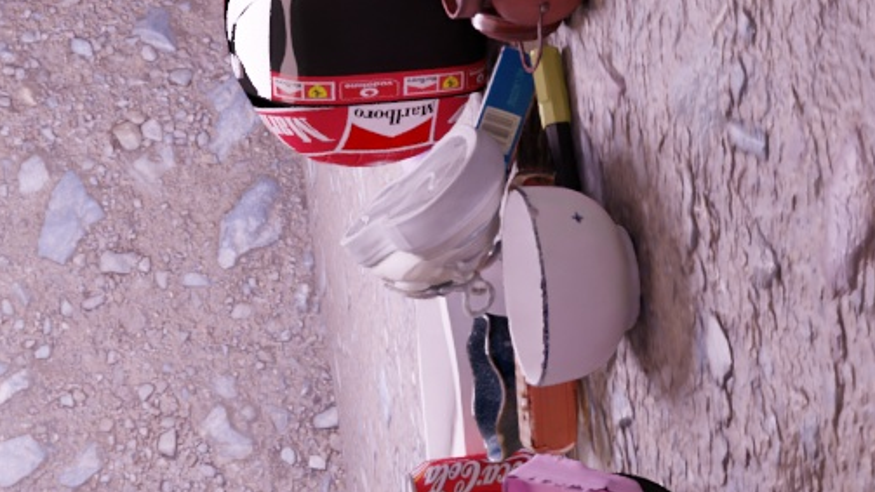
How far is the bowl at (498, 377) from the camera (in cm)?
112.8
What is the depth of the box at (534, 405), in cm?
104.3
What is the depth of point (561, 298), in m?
0.874
